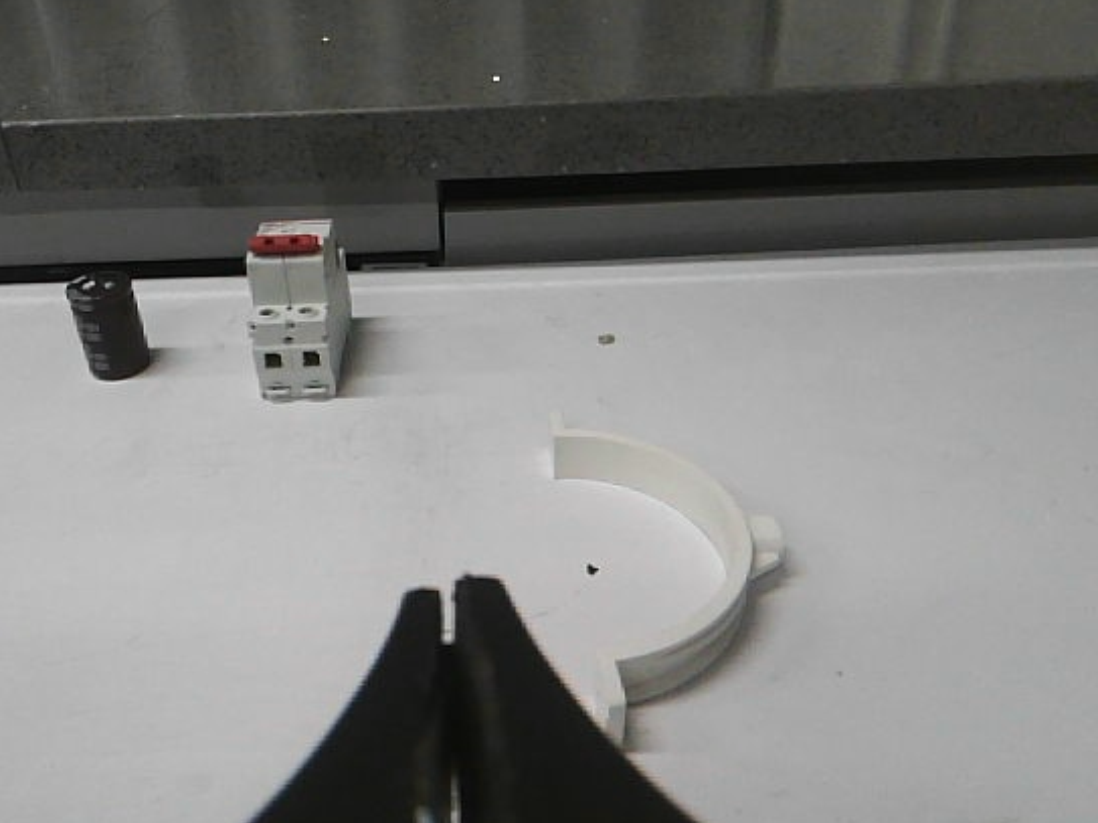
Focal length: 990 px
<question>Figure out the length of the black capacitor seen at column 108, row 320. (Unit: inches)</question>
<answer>Probably 2.0 in.</answer>
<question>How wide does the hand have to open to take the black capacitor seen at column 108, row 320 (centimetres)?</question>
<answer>Somewhere near 2.8 cm.</answer>
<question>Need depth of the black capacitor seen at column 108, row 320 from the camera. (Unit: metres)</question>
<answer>Its depth is about 0.472 m.</answer>
